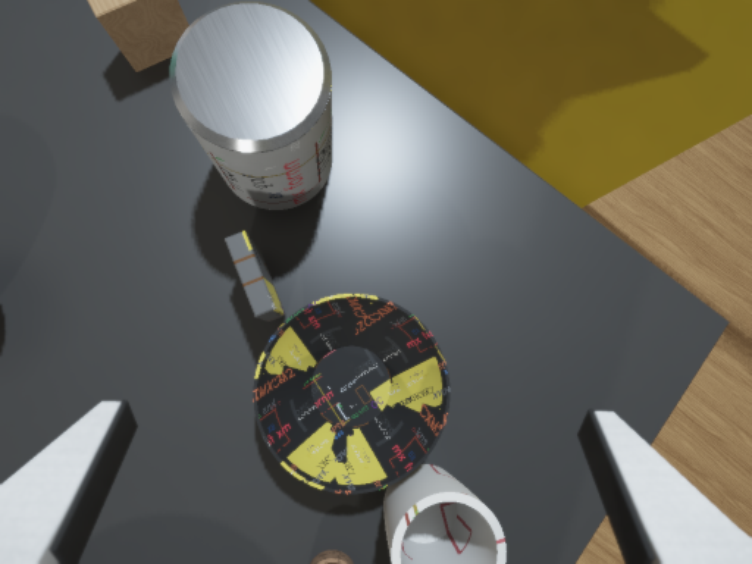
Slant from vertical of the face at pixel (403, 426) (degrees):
38 deg
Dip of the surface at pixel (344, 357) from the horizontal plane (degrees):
0 deg
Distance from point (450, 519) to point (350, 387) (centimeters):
10.3 cm
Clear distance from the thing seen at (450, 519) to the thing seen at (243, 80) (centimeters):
17.8 cm
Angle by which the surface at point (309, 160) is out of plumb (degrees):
0 deg
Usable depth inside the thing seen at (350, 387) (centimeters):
3.8 cm
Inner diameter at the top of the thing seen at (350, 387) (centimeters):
10.6 cm
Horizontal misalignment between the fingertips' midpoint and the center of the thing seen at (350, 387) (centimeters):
1.3 cm
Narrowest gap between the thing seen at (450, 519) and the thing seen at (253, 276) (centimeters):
12.0 cm
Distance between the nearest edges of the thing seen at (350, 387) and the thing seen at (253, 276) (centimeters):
0.7 cm
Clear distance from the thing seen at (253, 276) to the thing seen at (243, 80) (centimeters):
2.6 cm
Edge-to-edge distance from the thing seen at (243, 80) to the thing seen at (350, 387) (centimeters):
6.6 cm
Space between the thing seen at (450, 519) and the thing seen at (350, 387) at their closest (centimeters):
0.5 cm
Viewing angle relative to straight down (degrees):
8 deg
